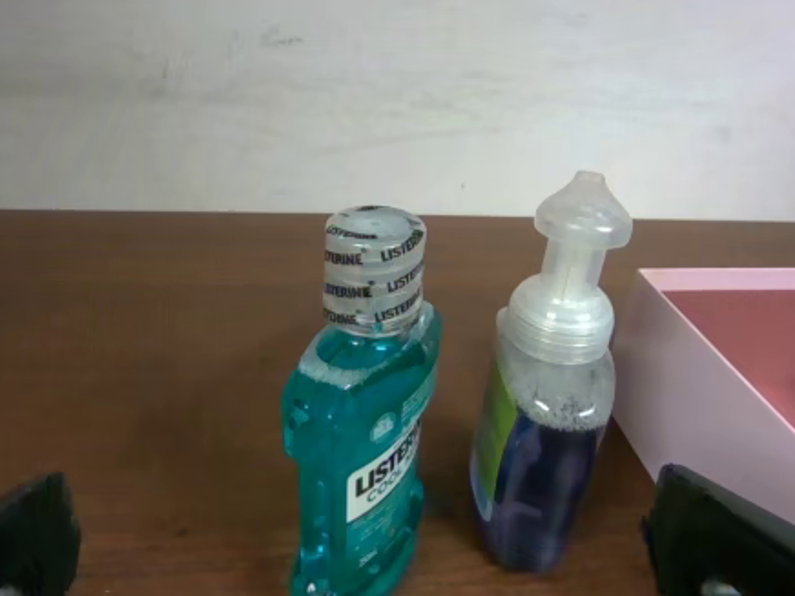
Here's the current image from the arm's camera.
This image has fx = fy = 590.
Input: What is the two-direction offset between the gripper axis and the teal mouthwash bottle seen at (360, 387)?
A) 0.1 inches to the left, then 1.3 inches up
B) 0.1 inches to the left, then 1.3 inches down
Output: B) 0.1 inches to the left, then 1.3 inches down
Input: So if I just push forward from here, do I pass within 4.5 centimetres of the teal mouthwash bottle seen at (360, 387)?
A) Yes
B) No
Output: A) Yes
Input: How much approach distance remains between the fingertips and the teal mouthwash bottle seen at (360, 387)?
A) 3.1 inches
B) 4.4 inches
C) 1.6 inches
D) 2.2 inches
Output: A) 3.1 inches
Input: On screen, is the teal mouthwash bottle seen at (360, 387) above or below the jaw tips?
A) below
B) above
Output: B) above
